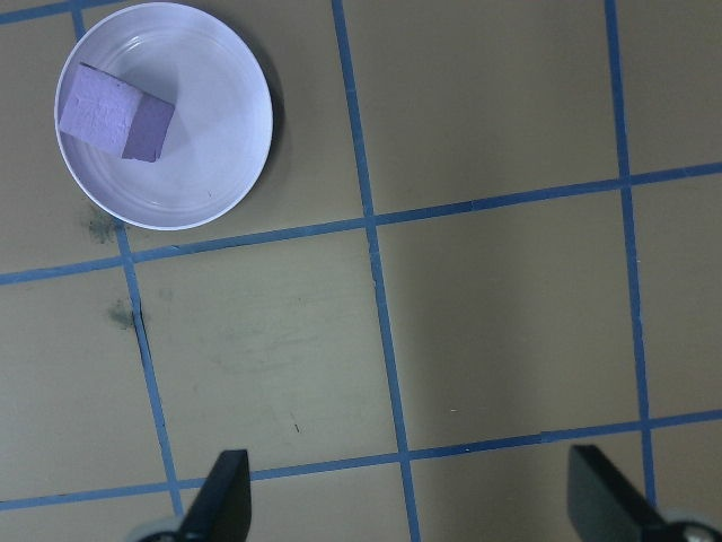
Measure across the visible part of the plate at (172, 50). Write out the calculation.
True size ≈ 19.7 cm
Opposite edges: (58, 142), (267, 90)
Size in pixels = √((267 - 58)² + (142 - 90)²) = 215 px
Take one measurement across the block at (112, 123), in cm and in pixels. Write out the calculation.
True size ≈ 5.9 cm
Opposite edges: (101, 149), (130, 85)
Size in pixels = √((130 - 101)² + (149 - 85)²) = 70 px
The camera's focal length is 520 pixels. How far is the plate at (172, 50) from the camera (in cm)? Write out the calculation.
Depth = focal length · true size / size in pixels = 520 · 19.7 / 215 = 47.6 cm
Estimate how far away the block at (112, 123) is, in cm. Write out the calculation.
Depth = focal length · true size / size in pixels = 520 · 5.9 / 70 = 43.8 cm
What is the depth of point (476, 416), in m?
0.520
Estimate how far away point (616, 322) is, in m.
0.503
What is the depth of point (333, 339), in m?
0.514
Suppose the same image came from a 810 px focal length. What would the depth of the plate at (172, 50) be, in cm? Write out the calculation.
Depth = focal length · true size / size in pixels = 810 · 19.7 / 215 = 74.2 cm
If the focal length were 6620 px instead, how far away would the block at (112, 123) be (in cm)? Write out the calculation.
Depth = focal length · true size / size in pixels = 6620 · 5.9 / 70 = 558.0 cm
